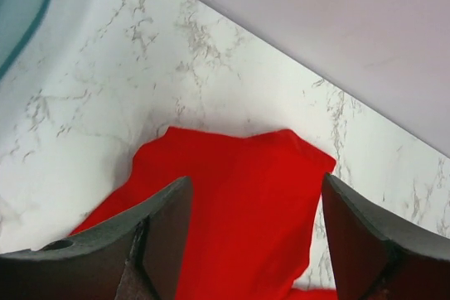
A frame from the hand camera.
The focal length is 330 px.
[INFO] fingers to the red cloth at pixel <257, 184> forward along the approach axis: 65 millimetres.
